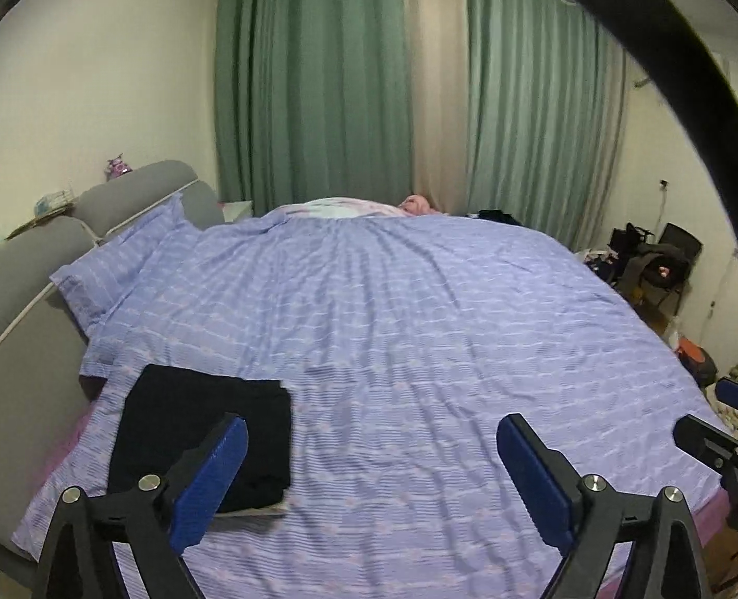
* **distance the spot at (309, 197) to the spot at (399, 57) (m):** 1.23
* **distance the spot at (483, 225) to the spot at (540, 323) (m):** 0.88
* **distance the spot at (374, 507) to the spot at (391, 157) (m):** 2.20
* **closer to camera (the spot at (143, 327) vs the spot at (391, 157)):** spot at (143, 327)
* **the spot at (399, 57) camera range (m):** 1.74
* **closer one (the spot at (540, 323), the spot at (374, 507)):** spot at (374, 507)
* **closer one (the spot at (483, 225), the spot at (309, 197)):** spot at (483, 225)
